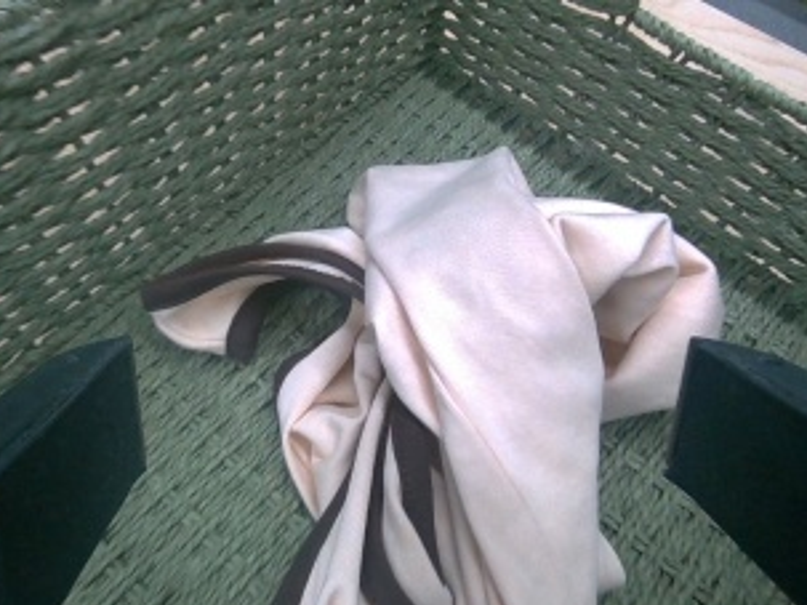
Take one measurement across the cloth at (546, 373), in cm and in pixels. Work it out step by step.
True size ≈ 14.8 cm
Edge pixels: (296, 483), (718, 299)
Size in pixels = √((718 − 296)² + (483 − 299)²) = 460 px
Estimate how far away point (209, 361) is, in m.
0.22
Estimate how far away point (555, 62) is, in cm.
25.3
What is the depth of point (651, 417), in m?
0.22
